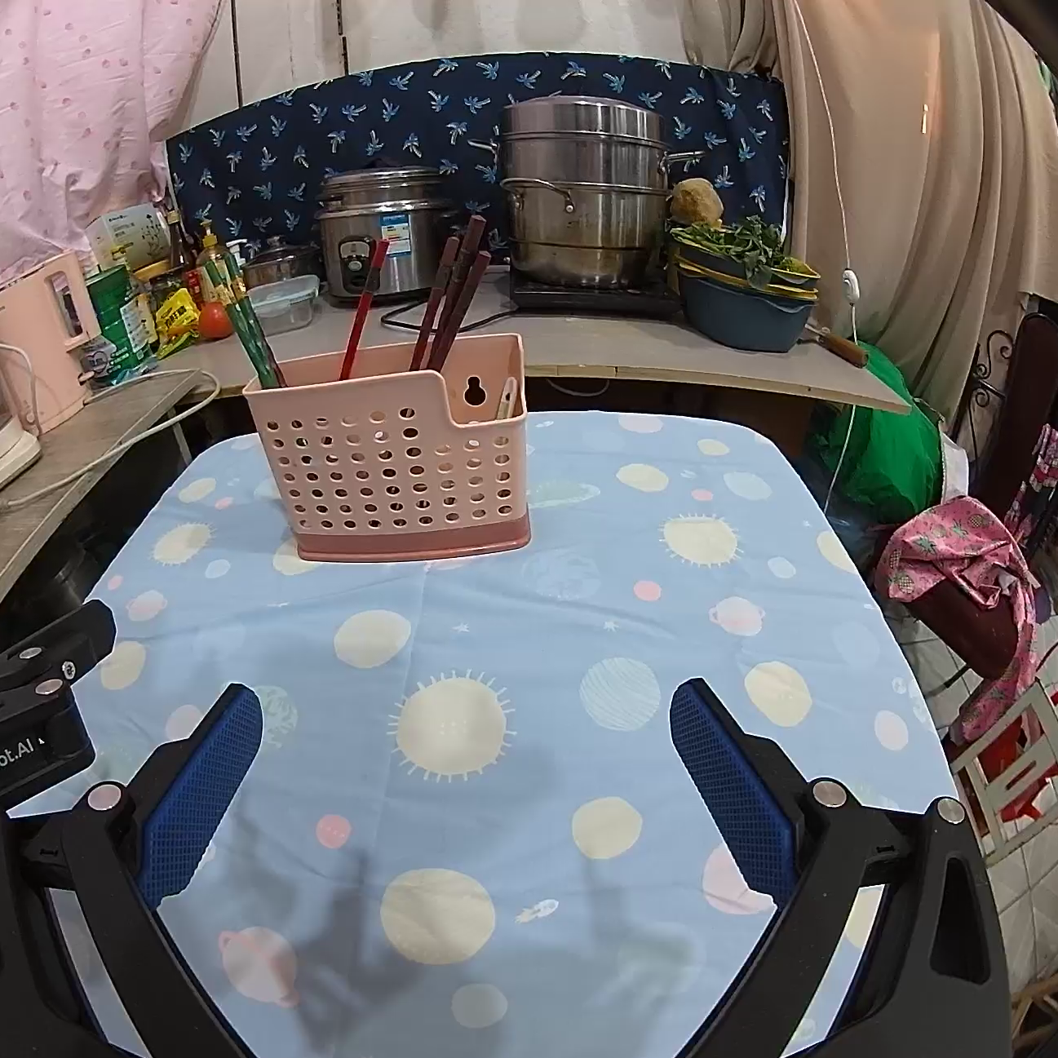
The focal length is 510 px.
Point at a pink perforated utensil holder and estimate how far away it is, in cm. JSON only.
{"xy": [395, 466], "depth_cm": 33.0}
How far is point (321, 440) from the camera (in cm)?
32.0
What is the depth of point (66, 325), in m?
0.523
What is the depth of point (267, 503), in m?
0.457
